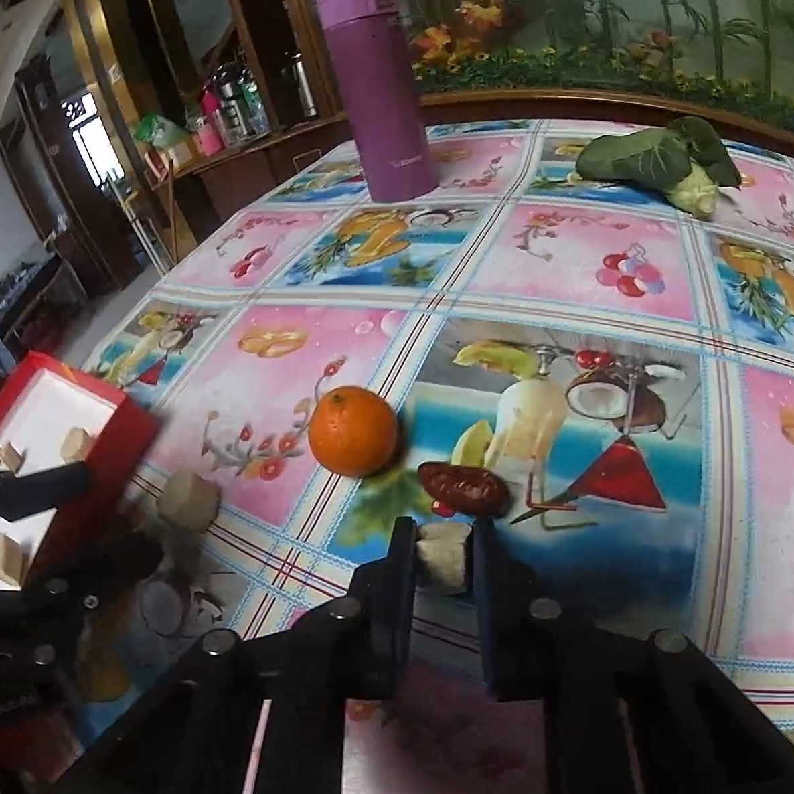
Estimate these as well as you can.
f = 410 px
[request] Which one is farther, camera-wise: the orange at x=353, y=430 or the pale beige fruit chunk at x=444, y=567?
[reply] The orange.
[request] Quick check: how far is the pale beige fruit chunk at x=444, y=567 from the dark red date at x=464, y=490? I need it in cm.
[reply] 3.1 centimetres.
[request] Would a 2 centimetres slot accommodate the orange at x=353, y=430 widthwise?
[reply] No.
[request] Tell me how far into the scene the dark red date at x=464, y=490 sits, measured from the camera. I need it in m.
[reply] 0.133 metres.
